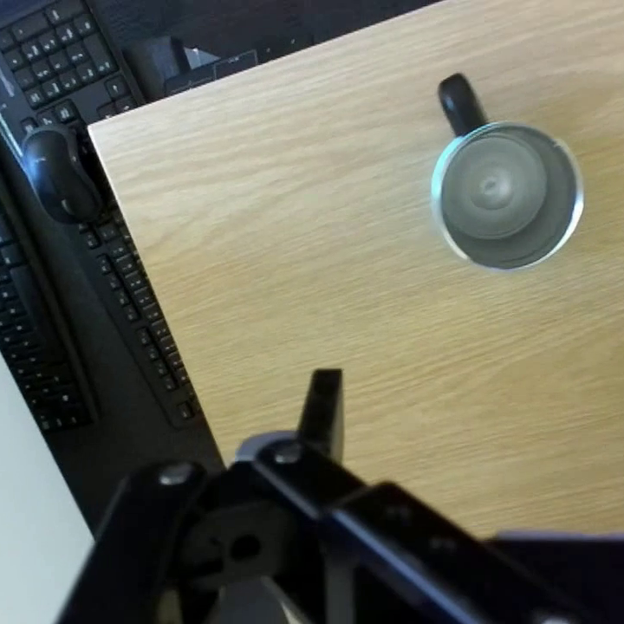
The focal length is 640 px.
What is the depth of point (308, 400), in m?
0.137
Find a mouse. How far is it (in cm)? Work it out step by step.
Pixel: (61, 178)
Edge pixels: (34, 189), (82, 167)
Span in pixels = sqrt((82 - 34)**2 + (189 - 167)**2) = 53 px
True span ~ 5.2 cm
Depth = focal length * true span / span in pixels = 640 * 5.2 / 53 = 62.8 cm
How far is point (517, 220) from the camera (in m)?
0.494
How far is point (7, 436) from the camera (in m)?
0.601
